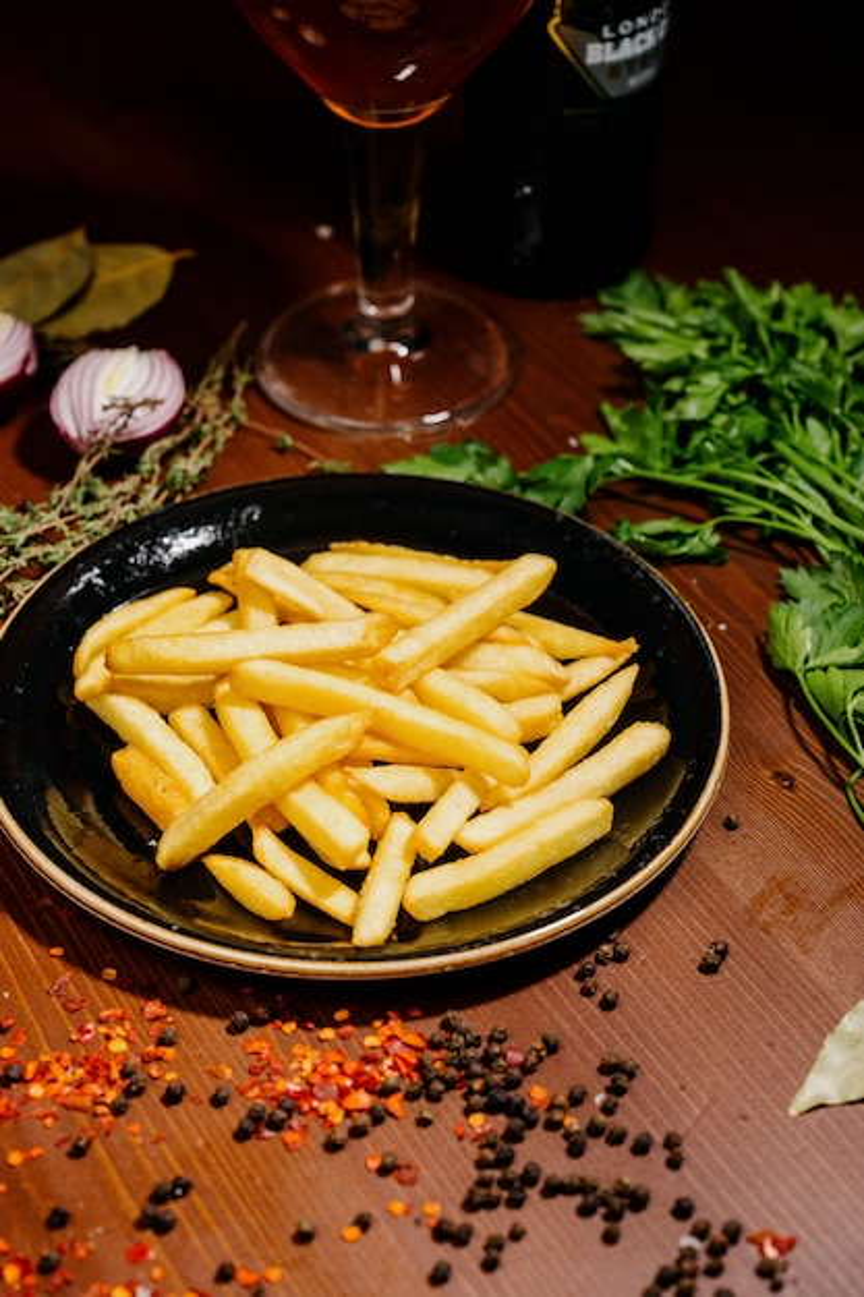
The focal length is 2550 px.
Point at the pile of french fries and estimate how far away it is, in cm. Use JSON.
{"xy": [367, 728], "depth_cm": 67.6}
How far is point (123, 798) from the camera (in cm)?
69.3
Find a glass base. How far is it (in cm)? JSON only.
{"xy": [386, 369], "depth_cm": 86.8}
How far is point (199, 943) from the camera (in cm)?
63.8
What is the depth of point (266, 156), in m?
0.995
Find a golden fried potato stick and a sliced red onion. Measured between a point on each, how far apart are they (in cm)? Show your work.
Golden fried potato stick: pixel (384, 715), depth ~ 67.5 cm
Sliced red onion: pixel (117, 396), depth ~ 80.5 cm
Gap across the image ~ 13.0 cm
Depth gap = 80.5 - 67.5 = 13.0 cm
Total distance = sqrt(gap across the image**2 + depth gap**2) = sqrt(13.0**2 + 13.0**2) = 18.4 cm
